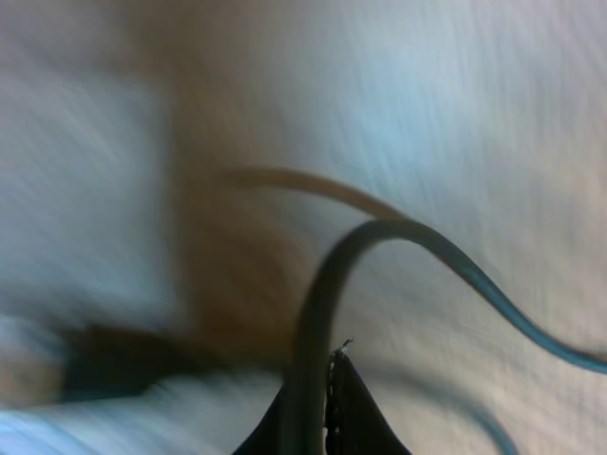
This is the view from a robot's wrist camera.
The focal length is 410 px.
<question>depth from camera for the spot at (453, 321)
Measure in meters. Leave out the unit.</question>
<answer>0.109</answer>
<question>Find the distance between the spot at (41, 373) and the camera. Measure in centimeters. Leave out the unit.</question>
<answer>9.5</answer>
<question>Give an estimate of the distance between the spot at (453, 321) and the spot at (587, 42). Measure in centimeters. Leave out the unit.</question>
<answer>7.7</answer>
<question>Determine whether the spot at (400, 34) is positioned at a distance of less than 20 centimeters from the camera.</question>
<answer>yes</answer>
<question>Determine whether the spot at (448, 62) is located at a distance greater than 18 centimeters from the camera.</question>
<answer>no</answer>
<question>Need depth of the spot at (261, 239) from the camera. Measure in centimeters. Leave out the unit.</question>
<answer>9.5</answer>
